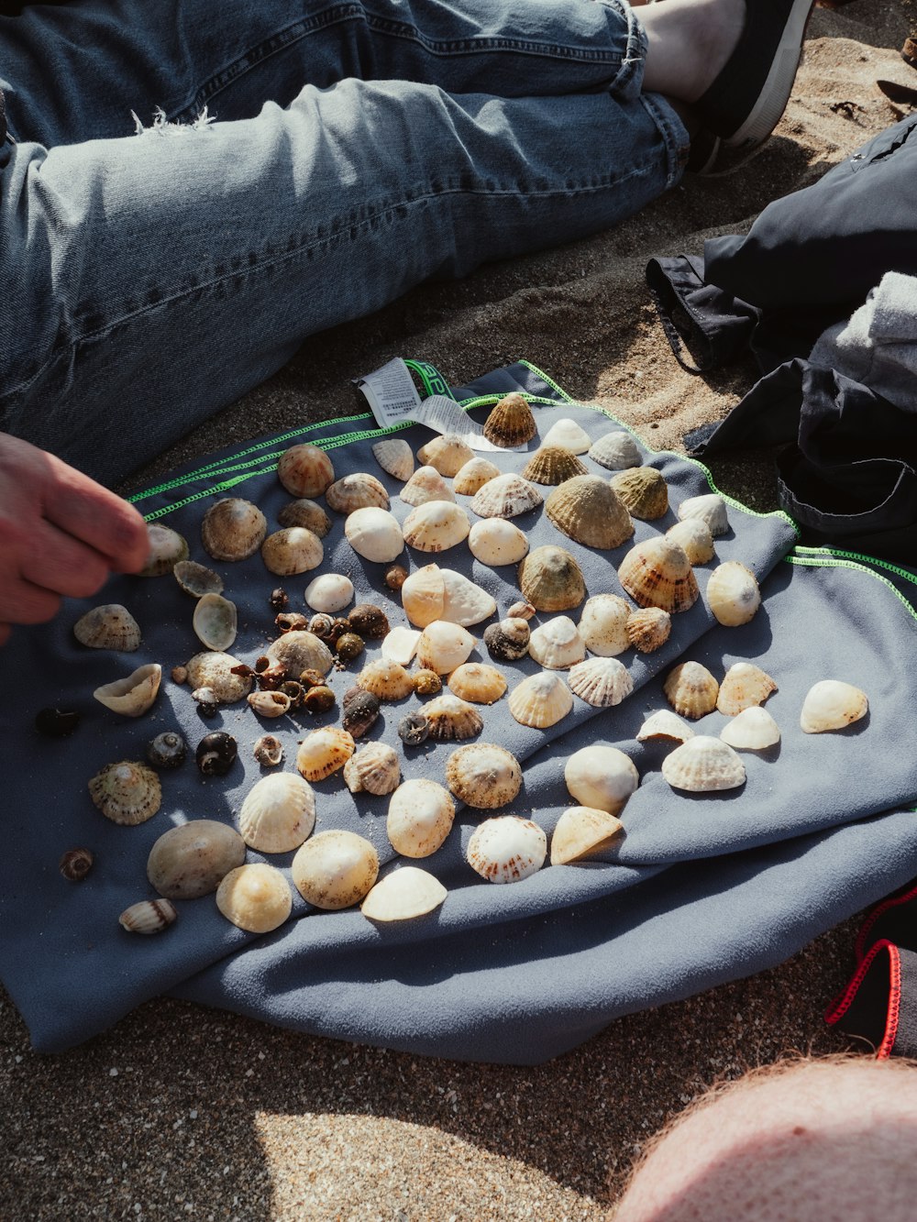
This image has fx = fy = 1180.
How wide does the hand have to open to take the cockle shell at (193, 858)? 4 cm
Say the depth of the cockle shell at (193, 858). 50 cm
